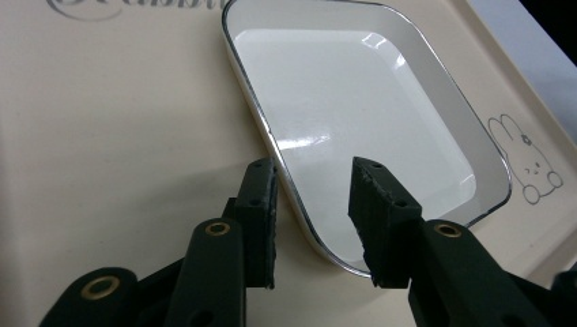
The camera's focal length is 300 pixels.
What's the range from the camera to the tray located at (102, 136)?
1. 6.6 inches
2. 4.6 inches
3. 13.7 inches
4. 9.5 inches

2

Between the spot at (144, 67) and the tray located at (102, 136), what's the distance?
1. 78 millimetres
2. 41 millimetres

2

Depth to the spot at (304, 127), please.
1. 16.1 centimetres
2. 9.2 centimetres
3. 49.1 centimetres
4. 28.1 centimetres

1

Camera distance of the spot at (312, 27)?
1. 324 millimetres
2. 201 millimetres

2

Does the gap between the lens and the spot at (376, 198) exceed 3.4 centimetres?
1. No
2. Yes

2

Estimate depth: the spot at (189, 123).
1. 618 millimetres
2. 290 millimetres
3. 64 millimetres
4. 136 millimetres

4

